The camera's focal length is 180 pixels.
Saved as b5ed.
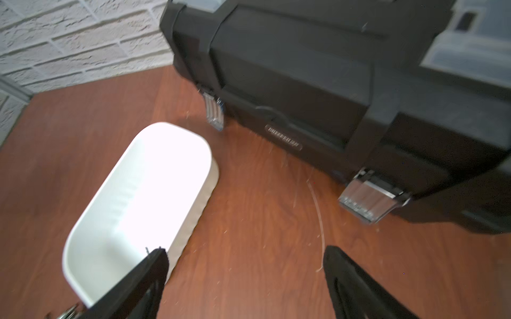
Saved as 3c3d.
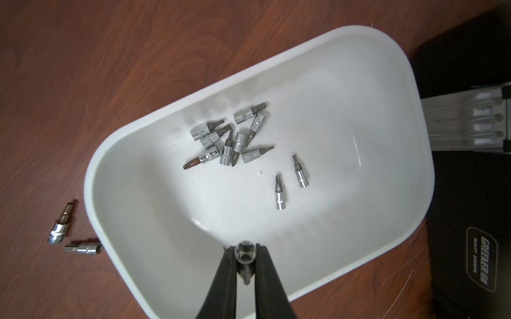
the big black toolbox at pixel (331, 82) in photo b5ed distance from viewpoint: 5.2 inches
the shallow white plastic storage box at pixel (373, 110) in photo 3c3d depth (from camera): 6.3 inches
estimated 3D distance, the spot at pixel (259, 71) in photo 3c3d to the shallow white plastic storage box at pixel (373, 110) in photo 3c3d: 4.4 inches
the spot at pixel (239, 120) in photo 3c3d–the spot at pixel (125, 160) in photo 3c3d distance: 4.3 inches
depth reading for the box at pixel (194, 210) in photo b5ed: 9.8 inches
